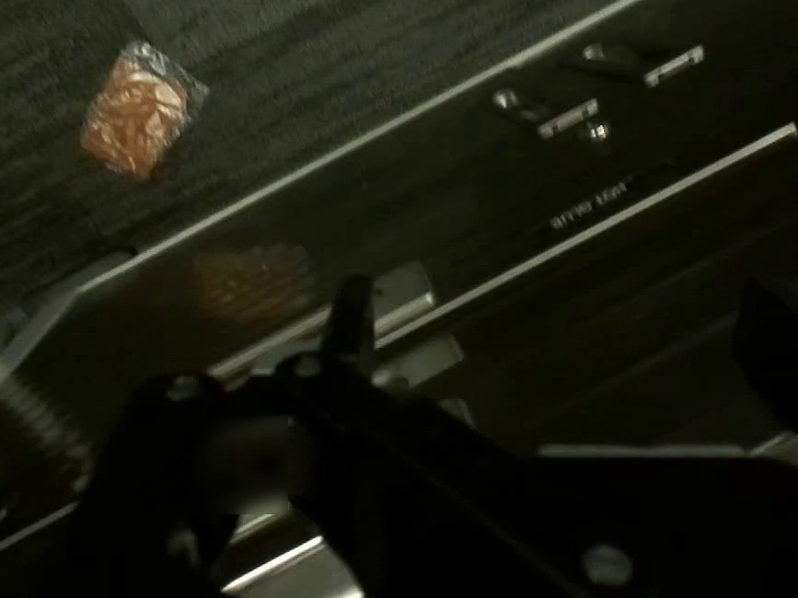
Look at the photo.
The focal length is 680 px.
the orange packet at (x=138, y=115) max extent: 19.2 cm.
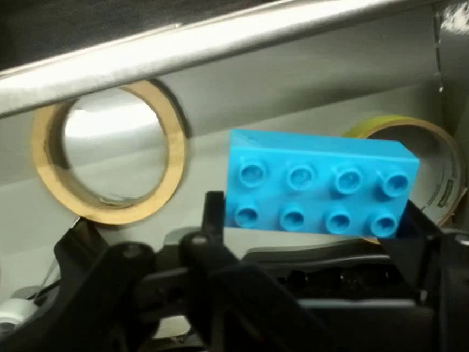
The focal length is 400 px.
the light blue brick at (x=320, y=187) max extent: 6.7 cm.
